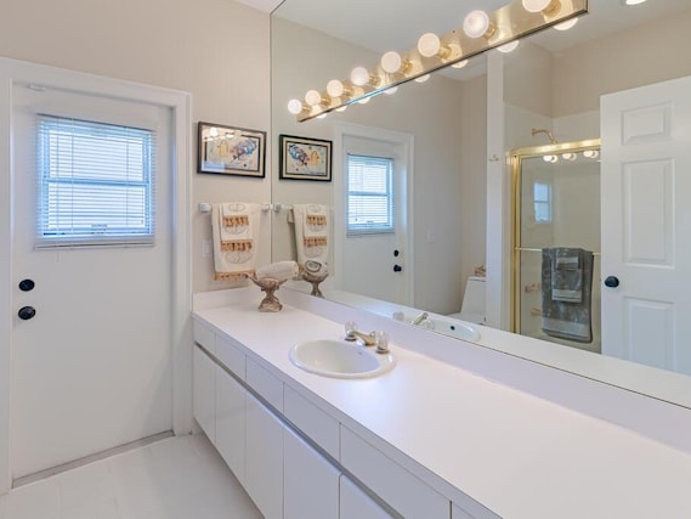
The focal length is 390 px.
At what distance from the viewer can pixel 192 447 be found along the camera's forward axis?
230cm

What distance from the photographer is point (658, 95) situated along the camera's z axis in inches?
42.0

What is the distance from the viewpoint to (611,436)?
3.20 ft

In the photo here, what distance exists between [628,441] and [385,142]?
5.18 feet

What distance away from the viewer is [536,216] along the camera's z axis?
143 centimetres

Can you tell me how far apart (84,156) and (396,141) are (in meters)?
1.66

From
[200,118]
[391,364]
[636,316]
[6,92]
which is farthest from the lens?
[200,118]

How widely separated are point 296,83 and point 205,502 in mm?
2414

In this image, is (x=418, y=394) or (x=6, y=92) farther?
(x=6, y=92)

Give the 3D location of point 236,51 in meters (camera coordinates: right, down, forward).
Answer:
(-0.70, -1.33, 2.51)

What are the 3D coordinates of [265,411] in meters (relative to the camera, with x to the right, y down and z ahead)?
(-0.32, 0.60, 1.56)

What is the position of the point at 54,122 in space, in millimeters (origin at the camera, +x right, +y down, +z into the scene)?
(-1499, -706, 2022)

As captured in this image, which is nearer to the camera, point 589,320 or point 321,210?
point 589,320

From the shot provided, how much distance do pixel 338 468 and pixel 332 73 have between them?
80.6 inches

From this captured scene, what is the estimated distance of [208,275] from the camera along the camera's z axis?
97.9 inches

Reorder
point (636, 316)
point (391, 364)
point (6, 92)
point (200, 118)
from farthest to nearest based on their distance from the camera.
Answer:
point (200, 118)
point (6, 92)
point (391, 364)
point (636, 316)

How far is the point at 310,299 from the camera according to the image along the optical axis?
2.39 metres

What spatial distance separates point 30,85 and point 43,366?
1.42 meters

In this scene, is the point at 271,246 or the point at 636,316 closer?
the point at 636,316

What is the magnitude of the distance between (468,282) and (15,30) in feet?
7.85

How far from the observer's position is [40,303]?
2.05 meters

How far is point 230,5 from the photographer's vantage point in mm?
2480

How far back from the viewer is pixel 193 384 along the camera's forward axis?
243cm
